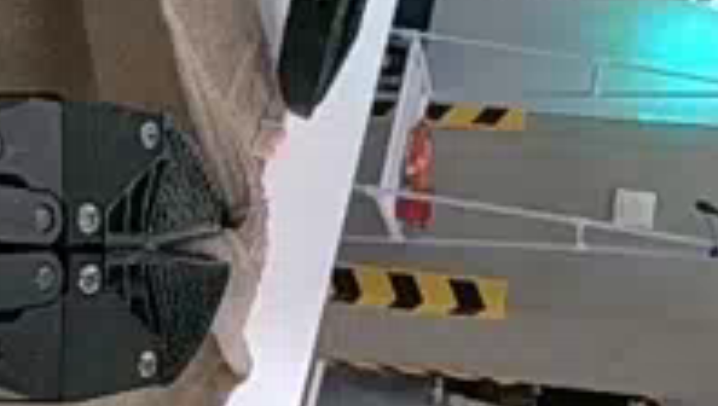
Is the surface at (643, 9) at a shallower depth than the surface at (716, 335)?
No.
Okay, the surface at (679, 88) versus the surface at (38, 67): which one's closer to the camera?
surface at (38, 67)
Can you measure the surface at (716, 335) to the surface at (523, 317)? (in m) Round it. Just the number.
0.6
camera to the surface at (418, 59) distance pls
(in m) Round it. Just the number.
2.4
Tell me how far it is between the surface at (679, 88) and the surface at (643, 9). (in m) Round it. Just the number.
0.4
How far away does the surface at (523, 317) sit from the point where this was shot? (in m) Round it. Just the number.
2.3
